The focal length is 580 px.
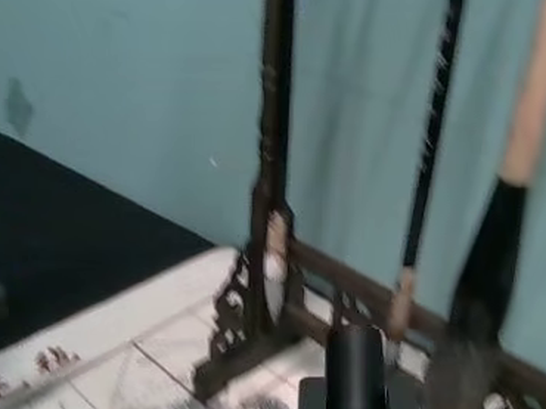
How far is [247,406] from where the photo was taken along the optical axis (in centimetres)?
34.3

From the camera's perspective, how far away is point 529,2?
30.4 cm

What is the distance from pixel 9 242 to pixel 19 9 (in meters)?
0.27

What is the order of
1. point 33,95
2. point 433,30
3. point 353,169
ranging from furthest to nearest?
point 33,95 → point 353,169 → point 433,30

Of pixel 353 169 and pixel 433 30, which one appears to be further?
pixel 353 169

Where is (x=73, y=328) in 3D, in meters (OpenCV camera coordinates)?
(-0.134, 0.084, 0.403)

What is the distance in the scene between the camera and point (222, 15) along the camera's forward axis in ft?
1.48

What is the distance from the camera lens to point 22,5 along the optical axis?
615 mm

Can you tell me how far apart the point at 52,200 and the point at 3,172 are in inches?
3.37

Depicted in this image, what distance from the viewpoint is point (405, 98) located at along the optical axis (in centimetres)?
37.5

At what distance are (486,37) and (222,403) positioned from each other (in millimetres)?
264

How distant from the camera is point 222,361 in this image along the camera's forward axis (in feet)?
1.16

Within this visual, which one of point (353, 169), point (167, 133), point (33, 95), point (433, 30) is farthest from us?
point (33, 95)

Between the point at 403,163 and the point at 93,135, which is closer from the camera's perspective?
the point at 403,163

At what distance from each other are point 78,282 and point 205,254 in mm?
98

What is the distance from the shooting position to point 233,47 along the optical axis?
456 millimetres

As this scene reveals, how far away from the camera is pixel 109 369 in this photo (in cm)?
36.9

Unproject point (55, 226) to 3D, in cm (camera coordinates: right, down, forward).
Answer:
(-18.4, 1.9, 51.3)

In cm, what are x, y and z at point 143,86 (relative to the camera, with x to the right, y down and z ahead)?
(-11.6, -10.7, 54.0)

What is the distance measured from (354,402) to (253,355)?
21.8 centimetres

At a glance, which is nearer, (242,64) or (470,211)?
(470,211)

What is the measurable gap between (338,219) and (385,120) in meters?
0.09

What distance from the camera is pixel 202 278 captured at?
0.45 meters
